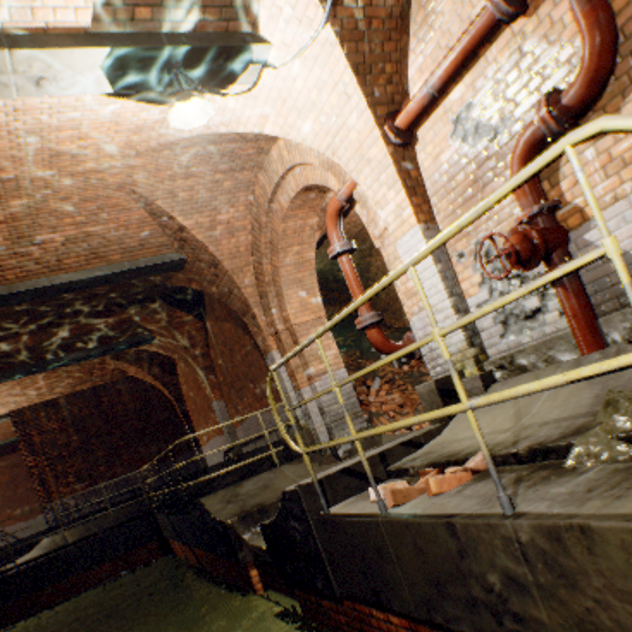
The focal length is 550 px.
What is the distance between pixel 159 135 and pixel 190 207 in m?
1.93

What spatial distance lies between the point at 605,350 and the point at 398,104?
10.6ft

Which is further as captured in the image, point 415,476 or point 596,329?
point 415,476

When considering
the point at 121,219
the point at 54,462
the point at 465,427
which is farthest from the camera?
the point at 54,462

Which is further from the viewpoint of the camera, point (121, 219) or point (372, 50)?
point (121, 219)

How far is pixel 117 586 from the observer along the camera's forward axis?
1445 cm

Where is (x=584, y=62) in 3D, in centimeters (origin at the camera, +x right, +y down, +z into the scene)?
(184, -169, 389)

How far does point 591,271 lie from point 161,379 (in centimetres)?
1587

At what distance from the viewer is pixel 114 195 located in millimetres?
8149

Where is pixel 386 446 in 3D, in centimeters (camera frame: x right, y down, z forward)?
(69, 129, 522)

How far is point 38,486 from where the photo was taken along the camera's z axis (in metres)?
16.5

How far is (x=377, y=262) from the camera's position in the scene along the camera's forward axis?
14.6m

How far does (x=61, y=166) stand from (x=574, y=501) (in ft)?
22.6

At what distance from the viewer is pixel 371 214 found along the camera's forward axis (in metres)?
6.58

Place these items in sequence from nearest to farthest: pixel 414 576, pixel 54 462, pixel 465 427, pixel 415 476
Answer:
pixel 414 576 → pixel 415 476 → pixel 465 427 → pixel 54 462

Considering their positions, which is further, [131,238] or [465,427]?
[131,238]

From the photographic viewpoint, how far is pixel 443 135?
17.9 feet

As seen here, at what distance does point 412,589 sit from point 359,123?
4.49 meters

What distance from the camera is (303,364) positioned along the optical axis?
9.69m

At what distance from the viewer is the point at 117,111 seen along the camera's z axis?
6261 mm

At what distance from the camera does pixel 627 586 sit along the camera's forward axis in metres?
1.90

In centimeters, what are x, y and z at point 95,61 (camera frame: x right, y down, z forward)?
(-186, -213, 507)

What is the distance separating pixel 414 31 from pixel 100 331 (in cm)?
1031
